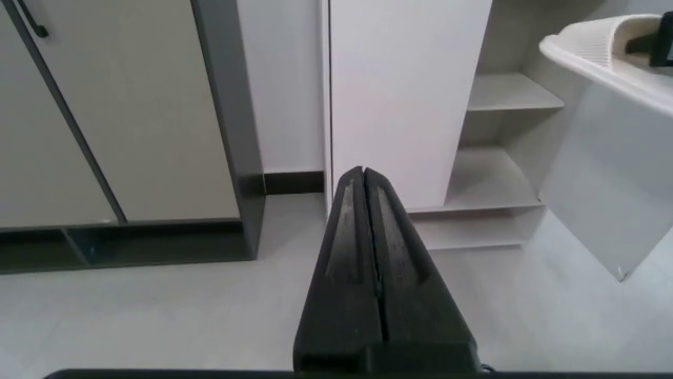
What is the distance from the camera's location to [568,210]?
2.056 ft

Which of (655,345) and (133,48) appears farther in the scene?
(655,345)

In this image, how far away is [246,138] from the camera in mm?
708

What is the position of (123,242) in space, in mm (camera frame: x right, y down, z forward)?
(-459, 103, 744)

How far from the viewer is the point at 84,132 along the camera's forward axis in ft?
1.747

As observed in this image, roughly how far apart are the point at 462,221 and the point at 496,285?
0.548ft

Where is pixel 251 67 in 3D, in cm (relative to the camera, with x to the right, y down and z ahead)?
(-17.6, -27.3, 73.2)

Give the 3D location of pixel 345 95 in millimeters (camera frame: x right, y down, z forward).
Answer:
(18, -156, 534)

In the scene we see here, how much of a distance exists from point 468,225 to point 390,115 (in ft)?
1.285

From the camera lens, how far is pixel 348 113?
0.554 meters

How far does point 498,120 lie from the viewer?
0.816 m

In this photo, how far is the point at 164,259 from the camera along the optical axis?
723 mm

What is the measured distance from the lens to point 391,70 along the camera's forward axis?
517mm

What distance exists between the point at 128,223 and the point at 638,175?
851 millimetres

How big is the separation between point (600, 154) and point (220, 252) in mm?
724

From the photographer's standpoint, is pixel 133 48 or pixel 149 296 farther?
pixel 149 296

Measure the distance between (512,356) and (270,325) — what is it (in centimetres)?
44.2

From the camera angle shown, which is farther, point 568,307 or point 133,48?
point 568,307

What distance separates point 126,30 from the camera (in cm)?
44.9

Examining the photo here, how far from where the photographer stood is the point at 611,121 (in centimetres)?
51.9

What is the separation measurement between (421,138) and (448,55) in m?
0.141
